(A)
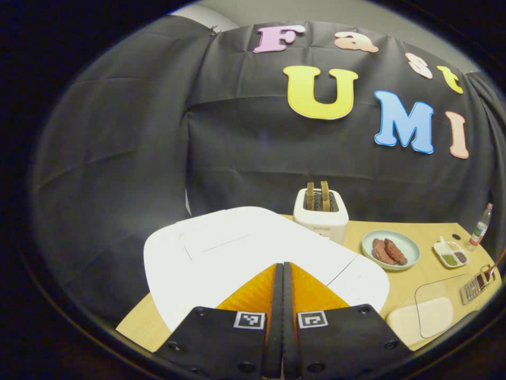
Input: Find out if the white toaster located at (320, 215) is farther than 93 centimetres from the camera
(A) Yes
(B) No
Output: B
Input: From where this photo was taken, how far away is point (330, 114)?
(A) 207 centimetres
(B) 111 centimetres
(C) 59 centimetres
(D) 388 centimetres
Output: C
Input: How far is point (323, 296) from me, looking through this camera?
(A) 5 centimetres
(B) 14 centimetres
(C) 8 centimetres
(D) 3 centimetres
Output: C
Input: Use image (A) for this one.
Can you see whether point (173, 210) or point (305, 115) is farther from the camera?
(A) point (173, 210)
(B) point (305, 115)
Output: A
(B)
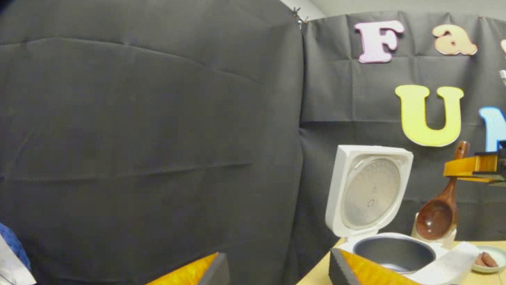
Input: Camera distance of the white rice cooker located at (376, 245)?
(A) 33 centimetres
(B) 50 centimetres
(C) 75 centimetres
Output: B
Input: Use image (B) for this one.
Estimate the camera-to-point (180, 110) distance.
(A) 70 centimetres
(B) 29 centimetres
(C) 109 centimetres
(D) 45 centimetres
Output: A
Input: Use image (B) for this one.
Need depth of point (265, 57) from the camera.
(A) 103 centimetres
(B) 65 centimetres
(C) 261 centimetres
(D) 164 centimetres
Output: A
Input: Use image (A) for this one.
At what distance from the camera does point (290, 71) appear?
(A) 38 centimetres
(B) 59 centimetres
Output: B
